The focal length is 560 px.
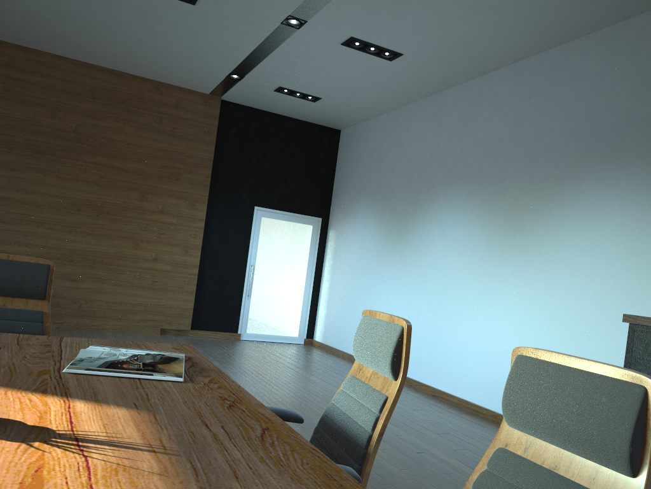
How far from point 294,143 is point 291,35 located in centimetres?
331

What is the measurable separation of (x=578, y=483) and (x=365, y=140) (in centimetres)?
799

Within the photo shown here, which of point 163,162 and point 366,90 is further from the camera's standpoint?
point 163,162

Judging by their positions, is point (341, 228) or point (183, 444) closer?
point (183, 444)

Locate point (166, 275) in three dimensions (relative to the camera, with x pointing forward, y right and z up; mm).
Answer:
(8452, -2380, -72)

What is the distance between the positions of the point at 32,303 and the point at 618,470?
2704mm

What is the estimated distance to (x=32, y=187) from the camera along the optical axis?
7.64m

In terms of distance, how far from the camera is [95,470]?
1.09 meters

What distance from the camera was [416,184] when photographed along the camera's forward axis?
7.37m

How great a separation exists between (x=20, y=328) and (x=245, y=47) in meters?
4.76

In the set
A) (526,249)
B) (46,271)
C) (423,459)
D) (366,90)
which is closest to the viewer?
(46,271)

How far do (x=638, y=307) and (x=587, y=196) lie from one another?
110cm

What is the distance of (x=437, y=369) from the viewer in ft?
21.4

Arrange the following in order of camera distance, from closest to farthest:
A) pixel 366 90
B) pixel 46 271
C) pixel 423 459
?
pixel 46 271
pixel 423 459
pixel 366 90

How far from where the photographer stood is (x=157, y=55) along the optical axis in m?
7.18

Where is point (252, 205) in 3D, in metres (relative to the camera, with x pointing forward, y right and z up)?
(9.07, -1.17, 1.04)

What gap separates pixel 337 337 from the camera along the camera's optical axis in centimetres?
884

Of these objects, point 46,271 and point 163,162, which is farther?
point 163,162

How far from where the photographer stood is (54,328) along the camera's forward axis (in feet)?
25.4

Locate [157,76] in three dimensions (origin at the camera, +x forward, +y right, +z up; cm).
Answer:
(806, -240, 277)

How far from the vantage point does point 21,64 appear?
24.6ft

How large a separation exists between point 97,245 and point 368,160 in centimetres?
418

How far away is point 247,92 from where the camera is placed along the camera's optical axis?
27.1 feet
